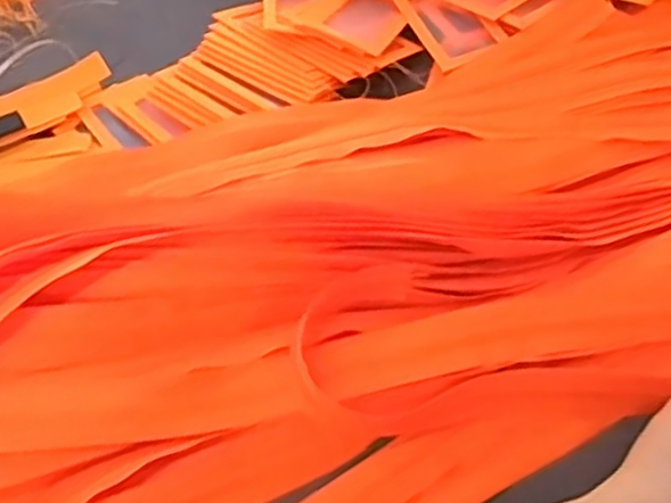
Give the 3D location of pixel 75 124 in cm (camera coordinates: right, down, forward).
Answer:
(-19.2, -9.6, 58.8)

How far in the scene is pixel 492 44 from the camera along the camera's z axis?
0.603m

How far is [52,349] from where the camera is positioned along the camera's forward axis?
1.414 feet

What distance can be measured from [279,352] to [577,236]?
0.631ft

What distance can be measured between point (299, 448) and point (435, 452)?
0.076 metres

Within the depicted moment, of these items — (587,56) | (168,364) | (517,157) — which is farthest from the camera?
(587,56)

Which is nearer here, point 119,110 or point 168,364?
point 168,364

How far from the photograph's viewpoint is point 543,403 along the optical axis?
1.453 ft

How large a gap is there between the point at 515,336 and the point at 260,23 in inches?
12.58

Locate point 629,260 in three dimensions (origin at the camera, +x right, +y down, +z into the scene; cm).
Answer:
(17.7, 0.4, 46.5)

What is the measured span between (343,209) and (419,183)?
0.175ft

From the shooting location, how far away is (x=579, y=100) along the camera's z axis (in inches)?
21.57

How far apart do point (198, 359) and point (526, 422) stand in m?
0.184

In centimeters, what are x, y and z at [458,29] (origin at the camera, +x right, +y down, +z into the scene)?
(10.1, -18.2, 61.9)

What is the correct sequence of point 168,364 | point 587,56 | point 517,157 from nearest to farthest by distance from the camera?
point 168,364 < point 517,157 < point 587,56

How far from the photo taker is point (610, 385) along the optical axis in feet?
1.451

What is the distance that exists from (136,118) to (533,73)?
297 mm

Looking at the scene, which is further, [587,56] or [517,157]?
[587,56]

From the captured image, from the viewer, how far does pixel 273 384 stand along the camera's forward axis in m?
0.426

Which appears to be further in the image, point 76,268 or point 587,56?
point 587,56

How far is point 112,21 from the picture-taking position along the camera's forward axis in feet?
2.202

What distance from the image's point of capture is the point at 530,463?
43.7 cm

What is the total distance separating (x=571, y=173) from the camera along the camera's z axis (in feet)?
1.642
